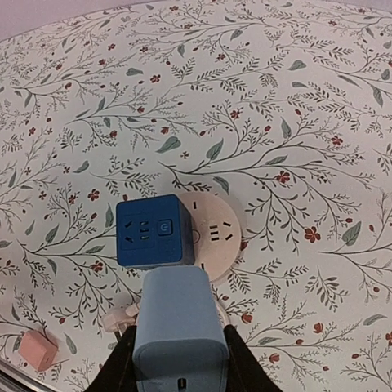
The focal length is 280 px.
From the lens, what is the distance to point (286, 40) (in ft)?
1.268

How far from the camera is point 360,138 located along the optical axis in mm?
317

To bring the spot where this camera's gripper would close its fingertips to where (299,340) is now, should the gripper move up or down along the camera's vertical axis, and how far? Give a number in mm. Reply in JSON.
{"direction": "down", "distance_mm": 102}

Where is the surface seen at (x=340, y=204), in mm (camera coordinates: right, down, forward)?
(169, 10, 298)

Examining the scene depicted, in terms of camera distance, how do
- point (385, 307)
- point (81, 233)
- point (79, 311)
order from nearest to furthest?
point (385, 307) → point (79, 311) → point (81, 233)

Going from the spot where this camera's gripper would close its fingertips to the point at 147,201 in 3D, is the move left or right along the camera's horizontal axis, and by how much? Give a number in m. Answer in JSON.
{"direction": "left", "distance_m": 0.038}

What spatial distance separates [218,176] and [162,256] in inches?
5.58

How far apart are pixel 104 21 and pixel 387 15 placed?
0.582m

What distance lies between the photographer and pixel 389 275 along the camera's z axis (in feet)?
0.857

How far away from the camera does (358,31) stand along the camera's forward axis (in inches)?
14.67

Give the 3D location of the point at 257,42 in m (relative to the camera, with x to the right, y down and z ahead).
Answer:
(0.102, -0.243, 0.393)

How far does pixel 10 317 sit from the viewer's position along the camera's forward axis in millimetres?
321

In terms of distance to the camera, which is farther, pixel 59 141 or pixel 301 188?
pixel 59 141

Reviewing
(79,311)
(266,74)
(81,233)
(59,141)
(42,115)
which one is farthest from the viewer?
(42,115)

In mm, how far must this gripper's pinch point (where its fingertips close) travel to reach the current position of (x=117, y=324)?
210

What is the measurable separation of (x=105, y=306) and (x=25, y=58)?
1.890 ft

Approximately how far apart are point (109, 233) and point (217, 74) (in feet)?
0.893

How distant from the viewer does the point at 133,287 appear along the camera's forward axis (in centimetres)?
31.0

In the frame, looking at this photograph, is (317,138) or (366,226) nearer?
(366,226)

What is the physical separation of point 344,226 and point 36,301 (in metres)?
0.407

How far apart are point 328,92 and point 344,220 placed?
0.596 ft

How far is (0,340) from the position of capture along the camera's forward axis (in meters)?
0.312

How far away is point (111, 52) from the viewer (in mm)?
446

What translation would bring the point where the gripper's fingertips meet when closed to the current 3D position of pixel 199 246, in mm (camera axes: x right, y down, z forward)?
(9, -1, 190)

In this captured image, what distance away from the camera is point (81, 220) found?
0.348 meters

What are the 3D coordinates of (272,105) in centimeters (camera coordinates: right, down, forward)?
(10.3, -12.0, 35.3)

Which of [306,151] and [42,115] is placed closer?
[306,151]
